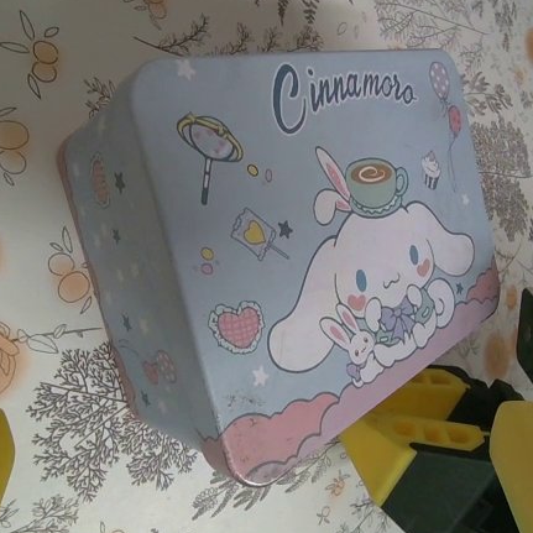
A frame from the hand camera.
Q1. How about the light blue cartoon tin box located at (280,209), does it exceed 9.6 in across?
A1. No.

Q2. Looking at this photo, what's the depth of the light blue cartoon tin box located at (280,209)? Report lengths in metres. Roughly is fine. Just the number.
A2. 0.15

